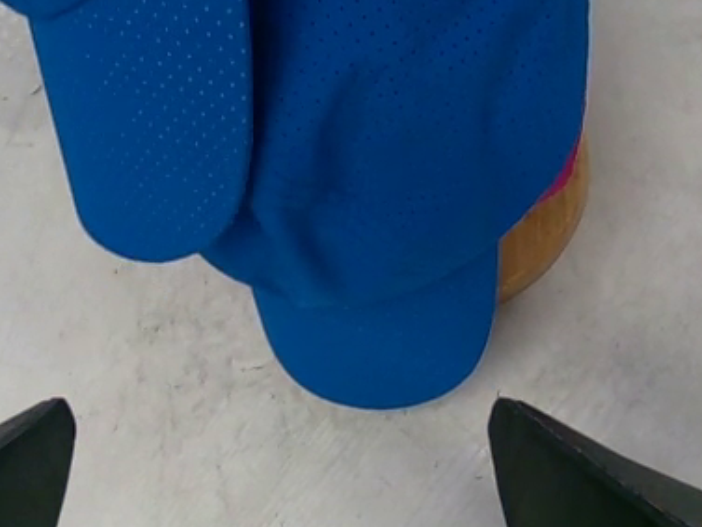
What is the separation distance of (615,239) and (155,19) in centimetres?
27.0

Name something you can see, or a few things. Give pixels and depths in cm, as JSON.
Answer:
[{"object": "stacked blue hat", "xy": [414, 140], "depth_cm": 21.5}, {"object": "hanging hat", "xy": [144, 84], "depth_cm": 18.9}, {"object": "round tan wooden disc", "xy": [544, 243], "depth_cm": 36.8}]

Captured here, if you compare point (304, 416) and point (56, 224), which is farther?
point (56, 224)

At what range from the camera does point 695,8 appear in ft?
1.306

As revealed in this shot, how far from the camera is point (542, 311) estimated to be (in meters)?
0.377

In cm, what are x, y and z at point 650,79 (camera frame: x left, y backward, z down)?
(-15.2, -39.4, -9.3)

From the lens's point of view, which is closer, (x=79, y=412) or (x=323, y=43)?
(x=323, y=43)

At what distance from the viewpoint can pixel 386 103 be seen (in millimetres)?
205

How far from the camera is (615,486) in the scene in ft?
0.321

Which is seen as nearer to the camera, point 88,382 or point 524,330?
point 524,330

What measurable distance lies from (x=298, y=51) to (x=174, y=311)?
0.291 meters

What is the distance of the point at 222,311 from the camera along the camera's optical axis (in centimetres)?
44.2

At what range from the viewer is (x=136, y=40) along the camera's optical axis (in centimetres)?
18.3

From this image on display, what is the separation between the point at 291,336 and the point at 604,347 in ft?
0.500

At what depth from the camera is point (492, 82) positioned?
0.704 feet

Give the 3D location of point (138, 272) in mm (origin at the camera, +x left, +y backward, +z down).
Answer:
(141, -474, 6)

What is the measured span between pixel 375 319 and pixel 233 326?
0.149 metres

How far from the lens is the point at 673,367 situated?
34.9cm
